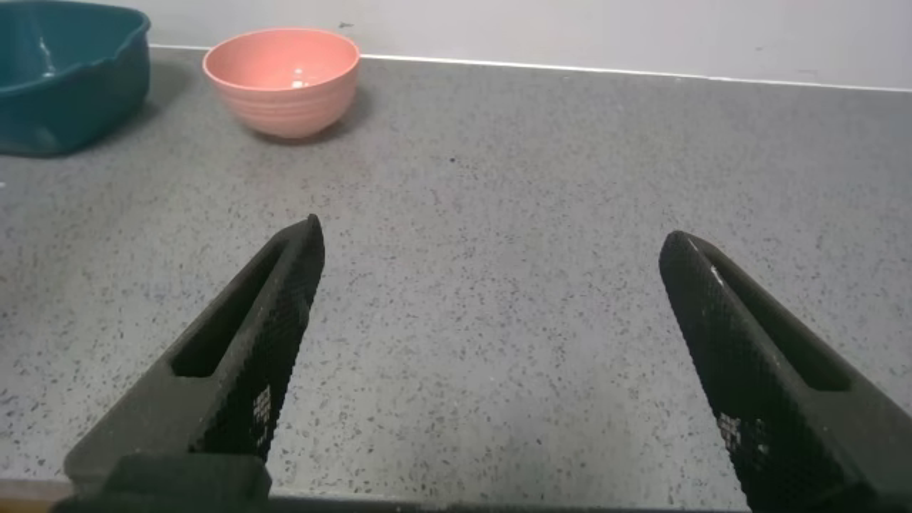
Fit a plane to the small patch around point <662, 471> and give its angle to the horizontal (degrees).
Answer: 0
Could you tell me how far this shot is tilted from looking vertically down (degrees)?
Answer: 45
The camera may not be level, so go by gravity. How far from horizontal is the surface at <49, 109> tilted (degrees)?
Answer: 75
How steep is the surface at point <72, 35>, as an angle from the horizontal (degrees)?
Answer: 67
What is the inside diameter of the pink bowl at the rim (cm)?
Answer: 13.9
